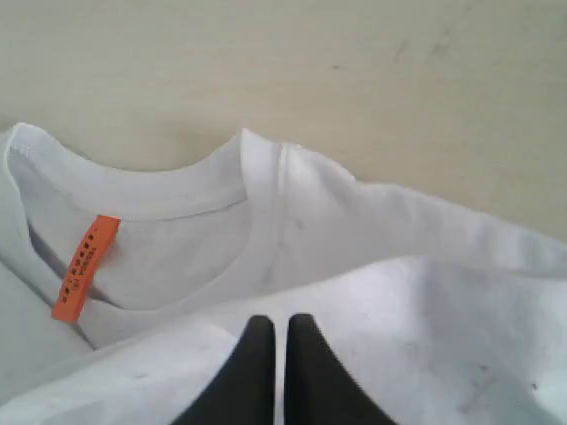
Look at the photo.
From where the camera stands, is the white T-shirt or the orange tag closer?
The white T-shirt

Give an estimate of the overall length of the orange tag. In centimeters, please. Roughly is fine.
About 5 cm

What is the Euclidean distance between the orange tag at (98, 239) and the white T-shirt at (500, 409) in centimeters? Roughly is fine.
About 19 cm

